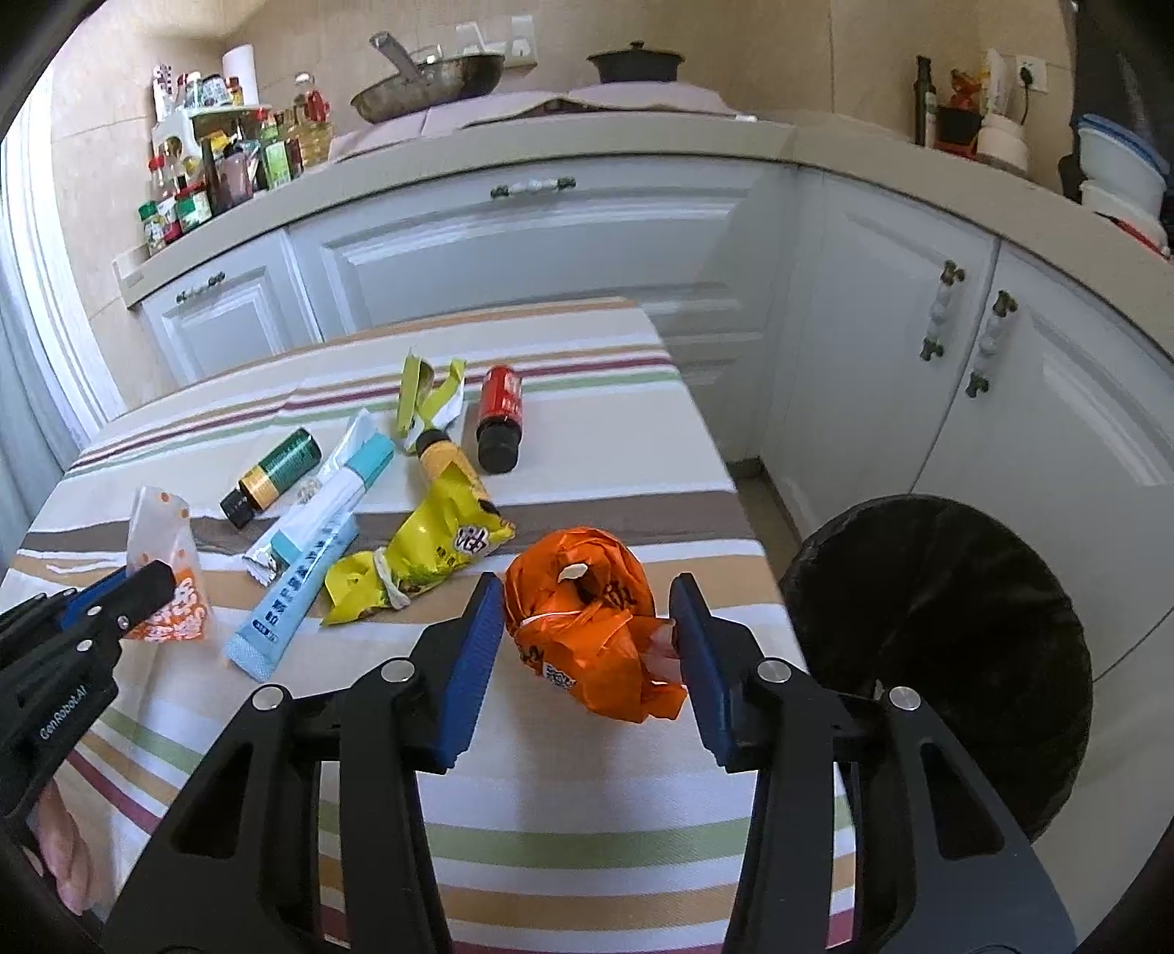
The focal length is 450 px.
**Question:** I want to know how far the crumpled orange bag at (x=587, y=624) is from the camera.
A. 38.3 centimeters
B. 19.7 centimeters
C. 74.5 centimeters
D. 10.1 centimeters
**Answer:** D. 10.1 centimeters

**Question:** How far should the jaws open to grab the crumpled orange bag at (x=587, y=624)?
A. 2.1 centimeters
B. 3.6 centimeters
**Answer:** B. 3.6 centimeters

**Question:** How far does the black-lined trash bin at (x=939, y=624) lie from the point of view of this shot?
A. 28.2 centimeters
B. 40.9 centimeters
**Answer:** A. 28.2 centimeters

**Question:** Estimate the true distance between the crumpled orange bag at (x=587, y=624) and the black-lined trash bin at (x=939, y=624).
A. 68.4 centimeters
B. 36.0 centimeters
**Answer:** B. 36.0 centimeters

